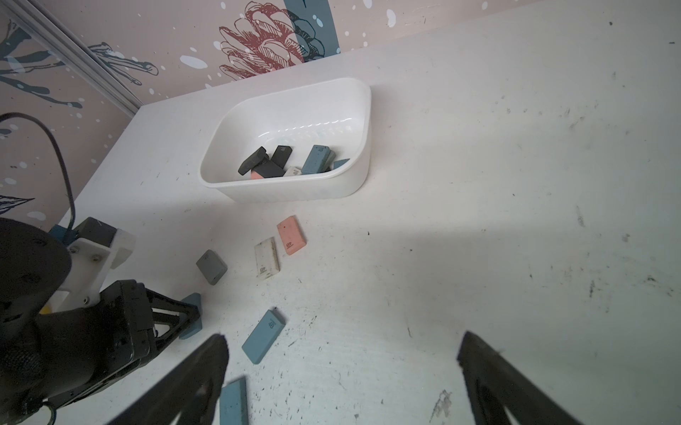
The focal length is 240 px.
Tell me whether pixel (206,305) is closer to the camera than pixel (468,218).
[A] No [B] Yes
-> [A] No
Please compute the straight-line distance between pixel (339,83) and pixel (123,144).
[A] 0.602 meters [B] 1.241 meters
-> [A] 0.602 meters
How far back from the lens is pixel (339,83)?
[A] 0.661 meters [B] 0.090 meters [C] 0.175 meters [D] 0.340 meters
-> [D] 0.340 meters
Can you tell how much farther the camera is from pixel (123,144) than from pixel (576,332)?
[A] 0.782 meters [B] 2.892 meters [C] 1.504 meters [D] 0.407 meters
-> [D] 0.407 meters
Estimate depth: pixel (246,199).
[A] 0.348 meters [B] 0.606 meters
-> [A] 0.348 meters
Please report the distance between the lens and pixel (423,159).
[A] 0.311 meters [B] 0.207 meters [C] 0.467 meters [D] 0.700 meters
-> [A] 0.311 meters
